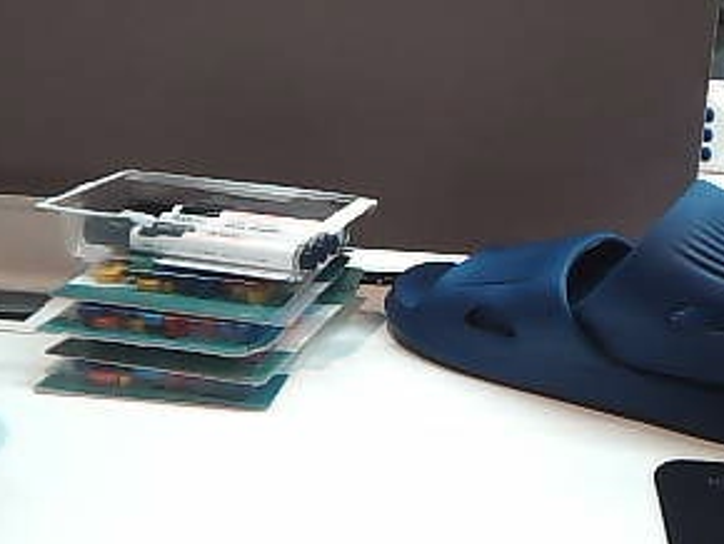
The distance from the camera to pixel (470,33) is 75.5 cm.
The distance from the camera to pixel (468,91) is 76.9 cm.
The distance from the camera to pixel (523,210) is 79.3 cm.
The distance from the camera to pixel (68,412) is 60.8 cm.
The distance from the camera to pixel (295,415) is 60.8 cm.
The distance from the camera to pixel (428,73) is 76.9 cm.
